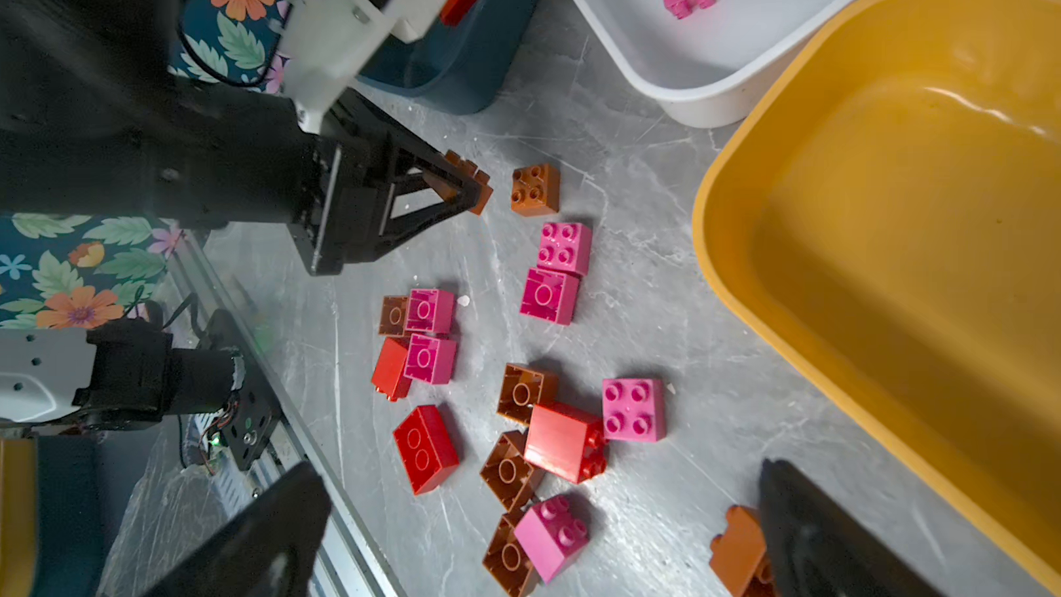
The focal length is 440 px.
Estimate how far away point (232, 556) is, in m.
0.067
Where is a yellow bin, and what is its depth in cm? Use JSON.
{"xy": [917, 208], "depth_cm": 22.0}
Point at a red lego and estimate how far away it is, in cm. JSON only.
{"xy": [424, 445], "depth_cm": 32.9}
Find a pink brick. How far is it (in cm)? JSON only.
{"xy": [551, 535], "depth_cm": 25.2}
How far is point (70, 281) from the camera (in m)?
0.630
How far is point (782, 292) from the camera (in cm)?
24.2
